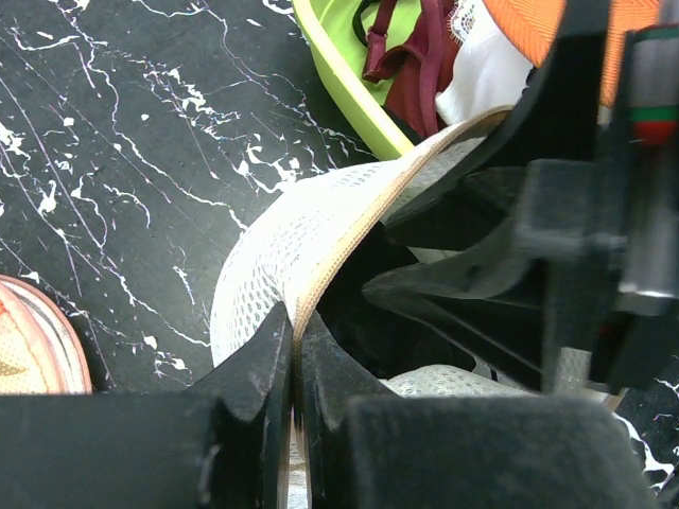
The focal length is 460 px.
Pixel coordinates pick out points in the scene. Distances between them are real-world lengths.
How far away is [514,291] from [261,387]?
7.4 cm

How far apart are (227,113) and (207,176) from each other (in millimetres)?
46

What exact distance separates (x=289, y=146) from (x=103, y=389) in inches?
7.54

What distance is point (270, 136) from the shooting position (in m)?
0.306

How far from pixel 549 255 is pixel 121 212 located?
0.856ft

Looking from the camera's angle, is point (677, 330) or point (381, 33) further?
point (381, 33)

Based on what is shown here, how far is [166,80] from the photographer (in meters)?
0.300

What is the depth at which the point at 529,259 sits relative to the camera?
11.1 centimetres

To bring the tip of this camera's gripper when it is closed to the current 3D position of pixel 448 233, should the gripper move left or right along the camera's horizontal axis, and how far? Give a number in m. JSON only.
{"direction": "right", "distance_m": 0.059}

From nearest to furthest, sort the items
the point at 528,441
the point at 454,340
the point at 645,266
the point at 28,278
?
the point at 528,441 → the point at 645,266 → the point at 454,340 → the point at 28,278

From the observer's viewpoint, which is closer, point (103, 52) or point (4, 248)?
point (4, 248)

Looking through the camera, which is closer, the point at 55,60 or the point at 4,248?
the point at 4,248

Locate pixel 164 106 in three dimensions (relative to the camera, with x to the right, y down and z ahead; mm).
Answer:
(-116, -98, 296)

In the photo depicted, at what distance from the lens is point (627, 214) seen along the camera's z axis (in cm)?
8.9

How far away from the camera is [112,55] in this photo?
29.6 cm

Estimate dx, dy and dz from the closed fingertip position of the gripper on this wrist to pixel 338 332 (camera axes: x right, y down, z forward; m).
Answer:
(0.013, 0.026, 0.123)

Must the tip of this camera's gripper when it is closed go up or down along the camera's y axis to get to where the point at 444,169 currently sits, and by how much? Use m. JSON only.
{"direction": "up", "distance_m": 0.053}

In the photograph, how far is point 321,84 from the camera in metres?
0.318

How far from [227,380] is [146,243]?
0.732 feet

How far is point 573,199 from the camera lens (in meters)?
0.091

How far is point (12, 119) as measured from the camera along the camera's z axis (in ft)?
0.911

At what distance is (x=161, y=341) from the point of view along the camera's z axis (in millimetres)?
271

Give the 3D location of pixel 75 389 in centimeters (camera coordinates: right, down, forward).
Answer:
(-14.1, 7.2, 23.2)

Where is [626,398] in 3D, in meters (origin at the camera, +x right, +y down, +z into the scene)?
(0.190, 0.095, 0.316)

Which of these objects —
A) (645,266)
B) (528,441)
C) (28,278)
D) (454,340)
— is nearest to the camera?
(528,441)

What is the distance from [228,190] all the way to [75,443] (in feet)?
0.904

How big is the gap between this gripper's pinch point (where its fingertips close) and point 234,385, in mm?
68
